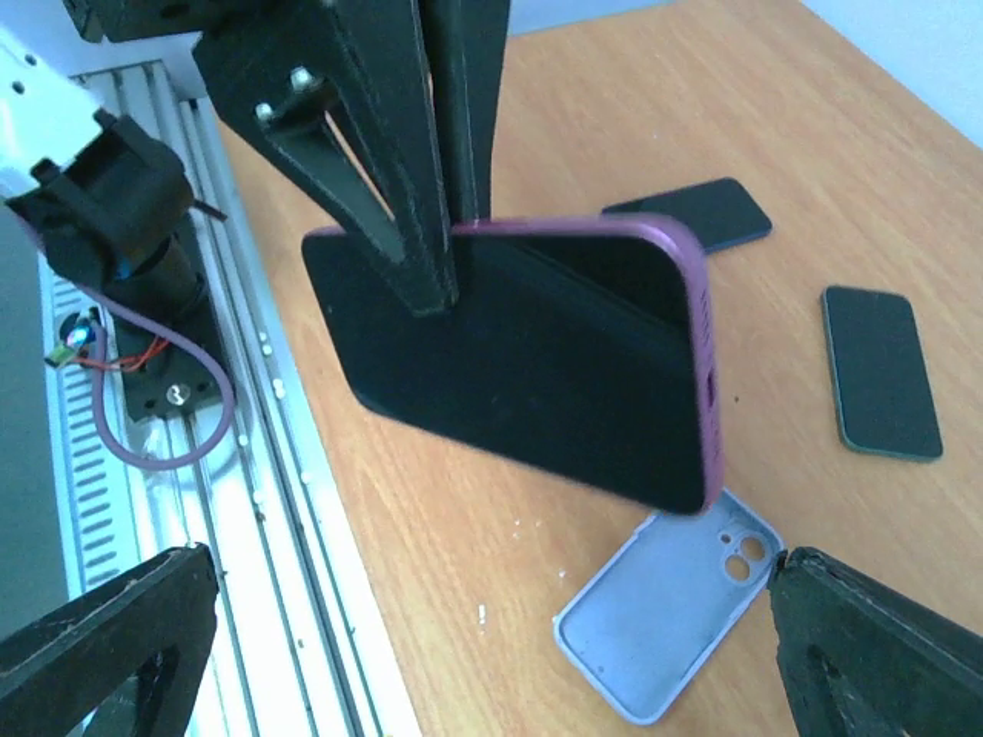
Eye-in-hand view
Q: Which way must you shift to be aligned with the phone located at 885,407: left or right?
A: Right.
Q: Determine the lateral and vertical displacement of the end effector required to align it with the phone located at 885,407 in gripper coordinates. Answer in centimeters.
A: Right by 28.8cm, then down by 14.7cm.
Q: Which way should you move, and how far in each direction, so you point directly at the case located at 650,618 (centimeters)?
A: Right by 9.7cm, then down by 22.6cm.
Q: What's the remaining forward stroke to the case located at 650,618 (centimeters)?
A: Approximately 19.1cm.
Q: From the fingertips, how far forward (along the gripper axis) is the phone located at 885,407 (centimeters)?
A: Approximately 31.2cm.
